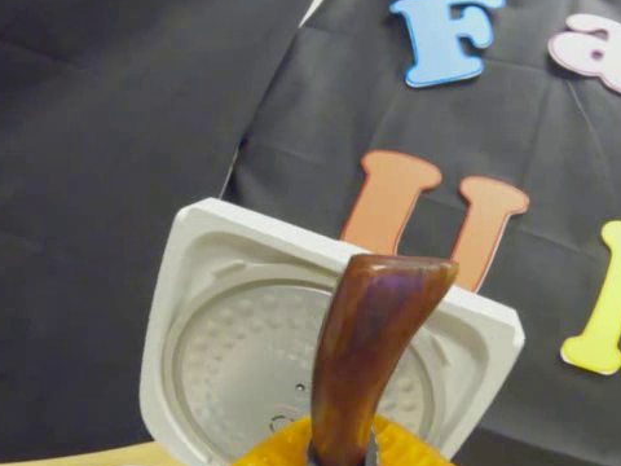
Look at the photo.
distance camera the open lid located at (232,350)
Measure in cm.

23.6 centimeters

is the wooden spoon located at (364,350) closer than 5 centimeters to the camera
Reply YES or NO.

NO

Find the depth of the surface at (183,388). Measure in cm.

24.0 centimeters

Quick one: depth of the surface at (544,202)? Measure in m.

0.652 meters

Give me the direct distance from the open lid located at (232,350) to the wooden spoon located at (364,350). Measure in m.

0.158 meters

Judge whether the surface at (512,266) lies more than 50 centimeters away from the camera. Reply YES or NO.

YES

